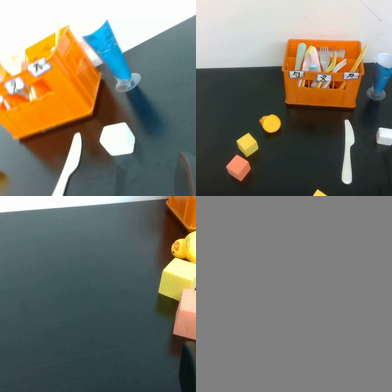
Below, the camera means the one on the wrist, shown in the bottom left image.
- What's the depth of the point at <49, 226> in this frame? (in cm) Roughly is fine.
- It's roughly 45 centimeters from the lens.
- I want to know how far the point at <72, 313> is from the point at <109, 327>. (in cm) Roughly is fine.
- I'd say 5 centimeters.
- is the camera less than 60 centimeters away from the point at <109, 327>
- Yes.
